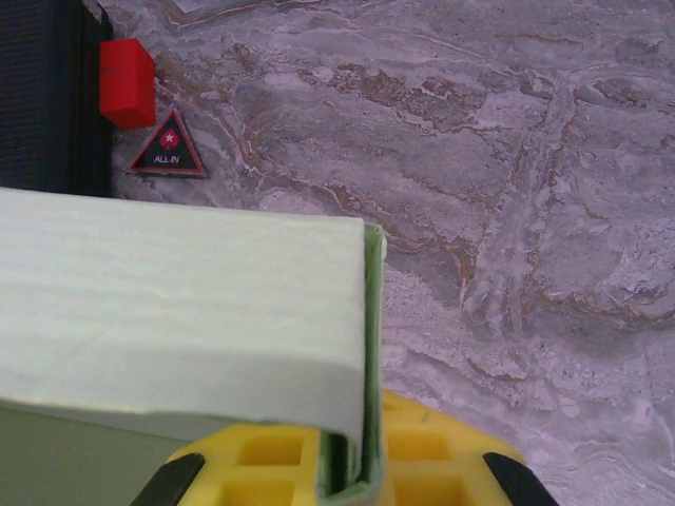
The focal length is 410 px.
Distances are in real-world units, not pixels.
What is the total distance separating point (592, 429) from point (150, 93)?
1.344 ft

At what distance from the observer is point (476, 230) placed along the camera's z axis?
301 mm

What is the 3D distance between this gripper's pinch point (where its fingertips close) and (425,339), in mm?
207

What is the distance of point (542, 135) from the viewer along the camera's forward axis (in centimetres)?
30.9

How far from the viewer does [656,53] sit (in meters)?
0.31

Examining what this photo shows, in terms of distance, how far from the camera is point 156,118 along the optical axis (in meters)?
0.34

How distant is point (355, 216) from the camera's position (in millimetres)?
308

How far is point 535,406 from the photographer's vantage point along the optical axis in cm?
27.7

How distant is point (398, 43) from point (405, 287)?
197 millimetres

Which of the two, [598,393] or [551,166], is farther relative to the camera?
[551,166]

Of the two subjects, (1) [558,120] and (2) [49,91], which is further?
(1) [558,120]

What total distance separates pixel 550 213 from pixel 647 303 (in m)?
0.09

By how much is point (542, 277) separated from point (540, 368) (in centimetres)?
6.3

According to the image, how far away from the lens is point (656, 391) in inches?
10.73

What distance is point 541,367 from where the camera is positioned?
28.1cm

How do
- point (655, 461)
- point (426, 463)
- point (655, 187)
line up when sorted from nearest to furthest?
point (426, 463) → point (655, 461) → point (655, 187)

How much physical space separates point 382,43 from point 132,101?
20.0 cm

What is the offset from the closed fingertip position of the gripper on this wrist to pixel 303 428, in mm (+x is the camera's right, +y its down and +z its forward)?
(-7, -5, -22)

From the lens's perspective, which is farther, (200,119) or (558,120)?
(200,119)

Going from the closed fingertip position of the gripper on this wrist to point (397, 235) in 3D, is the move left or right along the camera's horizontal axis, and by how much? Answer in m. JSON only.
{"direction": "right", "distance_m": 0.042}

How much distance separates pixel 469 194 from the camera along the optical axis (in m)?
0.30

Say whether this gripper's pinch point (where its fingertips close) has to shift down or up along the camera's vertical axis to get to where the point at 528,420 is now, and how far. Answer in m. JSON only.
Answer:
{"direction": "down", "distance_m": 0.077}

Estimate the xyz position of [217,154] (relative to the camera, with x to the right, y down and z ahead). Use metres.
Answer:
(-0.096, -0.079, 0.326)

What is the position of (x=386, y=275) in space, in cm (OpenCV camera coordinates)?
(3.5, 1.6, 30.0)

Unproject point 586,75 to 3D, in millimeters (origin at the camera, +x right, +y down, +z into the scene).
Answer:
(192, -138, 315)

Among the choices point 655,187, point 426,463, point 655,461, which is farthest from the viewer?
point 655,187

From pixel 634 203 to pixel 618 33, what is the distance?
139mm
